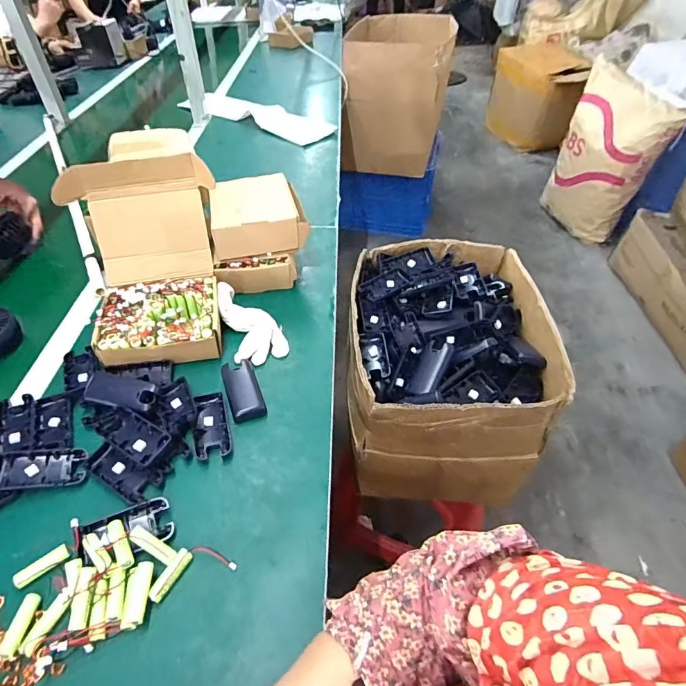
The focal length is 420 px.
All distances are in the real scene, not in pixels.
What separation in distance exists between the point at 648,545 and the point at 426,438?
3.072ft

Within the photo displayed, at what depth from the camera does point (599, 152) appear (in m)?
1.737

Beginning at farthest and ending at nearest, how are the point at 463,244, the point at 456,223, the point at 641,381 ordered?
the point at 456,223 > the point at 641,381 > the point at 463,244

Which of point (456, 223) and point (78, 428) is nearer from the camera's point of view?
point (78, 428)

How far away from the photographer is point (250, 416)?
1.732ft

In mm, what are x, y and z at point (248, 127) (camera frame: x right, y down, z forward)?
(-282, -628, 1219)

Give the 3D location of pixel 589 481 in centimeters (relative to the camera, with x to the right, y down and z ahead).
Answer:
(67.4, 38.9, 124.7)

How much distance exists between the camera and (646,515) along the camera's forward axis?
3.923ft

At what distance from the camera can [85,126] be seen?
6.261ft

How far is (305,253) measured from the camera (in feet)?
2.658

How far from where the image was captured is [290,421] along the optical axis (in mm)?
532

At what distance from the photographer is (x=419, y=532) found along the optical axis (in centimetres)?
116.2

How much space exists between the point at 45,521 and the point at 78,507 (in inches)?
1.41

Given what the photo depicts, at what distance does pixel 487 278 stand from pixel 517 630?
1.991 ft

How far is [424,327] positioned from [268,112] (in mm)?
1004

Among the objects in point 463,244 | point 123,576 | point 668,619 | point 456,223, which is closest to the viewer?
point 668,619

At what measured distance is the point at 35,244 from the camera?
2.581 feet

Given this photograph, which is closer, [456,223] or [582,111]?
[582,111]

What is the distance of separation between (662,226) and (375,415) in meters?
1.575

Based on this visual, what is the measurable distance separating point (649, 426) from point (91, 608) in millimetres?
1579

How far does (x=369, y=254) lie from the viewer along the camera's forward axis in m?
0.784

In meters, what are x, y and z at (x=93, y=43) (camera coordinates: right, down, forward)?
(-1.097, -1.308, 1.758)
